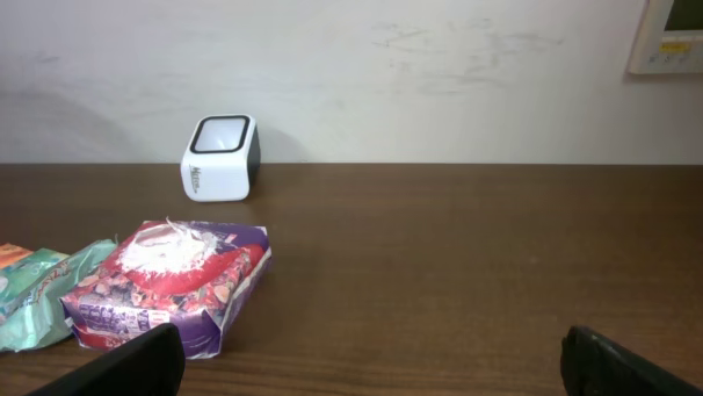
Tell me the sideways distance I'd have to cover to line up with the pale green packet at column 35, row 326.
25.3 centimeters to the left
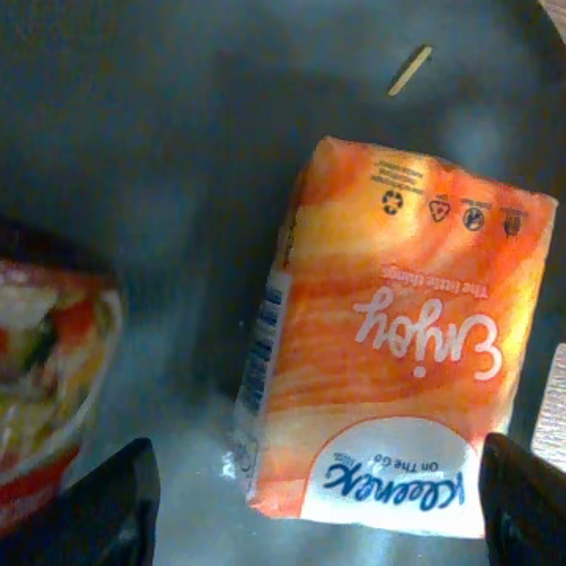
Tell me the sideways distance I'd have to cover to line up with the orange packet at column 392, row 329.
1.4 centimeters to the right
